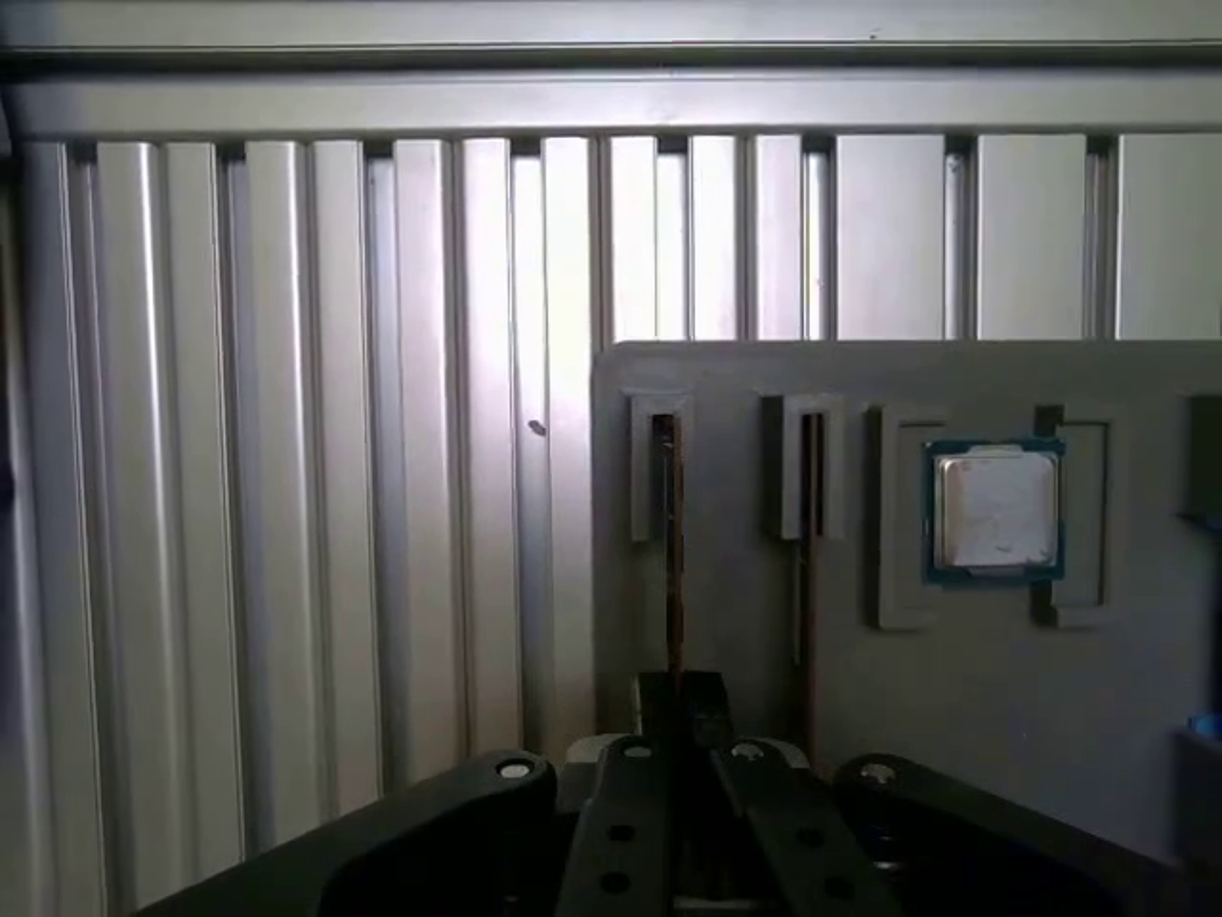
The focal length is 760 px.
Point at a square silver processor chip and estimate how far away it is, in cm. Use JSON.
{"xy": [995, 491], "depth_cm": 19.1}
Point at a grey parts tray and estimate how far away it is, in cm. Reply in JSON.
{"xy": [1045, 692], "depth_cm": 20.6}
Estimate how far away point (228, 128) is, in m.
0.201
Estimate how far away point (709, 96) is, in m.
0.203
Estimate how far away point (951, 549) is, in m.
0.192
